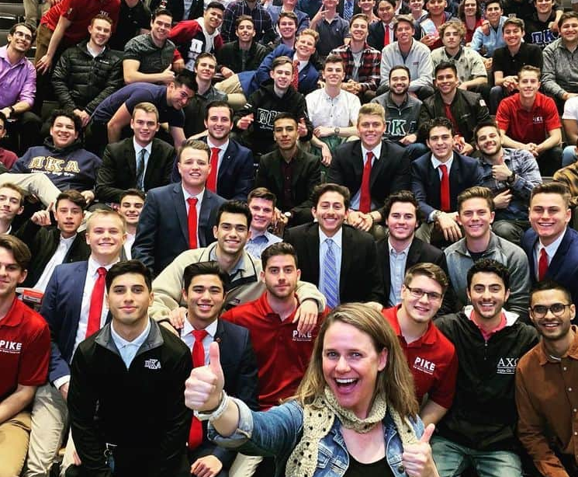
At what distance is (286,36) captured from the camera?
617 cm

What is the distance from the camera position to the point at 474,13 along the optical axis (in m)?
7.52

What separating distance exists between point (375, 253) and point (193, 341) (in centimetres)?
122

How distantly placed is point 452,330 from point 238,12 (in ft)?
16.0

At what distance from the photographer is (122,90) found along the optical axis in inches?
206

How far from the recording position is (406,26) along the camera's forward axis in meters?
6.10

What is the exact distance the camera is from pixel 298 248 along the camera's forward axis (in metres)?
3.88

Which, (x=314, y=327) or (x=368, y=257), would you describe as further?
(x=368, y=257)

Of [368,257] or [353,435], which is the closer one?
[353,435]

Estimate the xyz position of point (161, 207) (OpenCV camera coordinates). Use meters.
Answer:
(-0.69, -0.17, 3.98)

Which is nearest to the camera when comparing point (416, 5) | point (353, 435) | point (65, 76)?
point (353, 435)

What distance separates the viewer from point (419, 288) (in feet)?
9.70

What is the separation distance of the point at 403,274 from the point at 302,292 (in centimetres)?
77

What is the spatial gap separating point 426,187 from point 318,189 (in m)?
1.02

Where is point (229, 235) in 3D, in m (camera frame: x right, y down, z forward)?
(-0.29, -0.01, 3.51)

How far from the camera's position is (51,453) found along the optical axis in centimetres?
286

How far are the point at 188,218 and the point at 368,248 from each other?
3.27 feet

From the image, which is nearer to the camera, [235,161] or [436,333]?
[436,333]

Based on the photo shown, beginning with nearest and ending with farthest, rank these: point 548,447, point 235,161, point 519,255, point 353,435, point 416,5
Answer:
point 353,435
point 548,447
point 519,255
point 235,161
point 416,5

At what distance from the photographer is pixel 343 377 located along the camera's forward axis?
1704 millimetres

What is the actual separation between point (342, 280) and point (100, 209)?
129cm

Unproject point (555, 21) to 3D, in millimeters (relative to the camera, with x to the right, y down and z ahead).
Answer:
(2680, -2183, 7433)

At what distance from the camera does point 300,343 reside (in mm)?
3158
